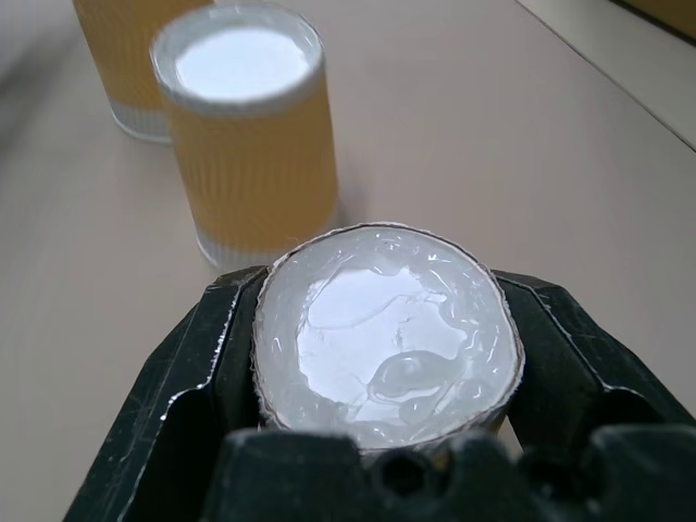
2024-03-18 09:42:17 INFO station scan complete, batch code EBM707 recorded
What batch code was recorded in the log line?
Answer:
The recorded batch code was EBM707.
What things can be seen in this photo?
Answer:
There are three yellowish-orange cylinders, at least two with white tops, on a pale surface, along with dark gripper jaws.
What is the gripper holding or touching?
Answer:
It seems to be holding a round, cup-like object with a shiny, translucent white top between its dark jaws.
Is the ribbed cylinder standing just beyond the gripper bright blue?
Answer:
No, that cylinder is yellowish-orange with a whitish rim and base.
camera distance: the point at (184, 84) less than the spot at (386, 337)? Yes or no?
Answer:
no
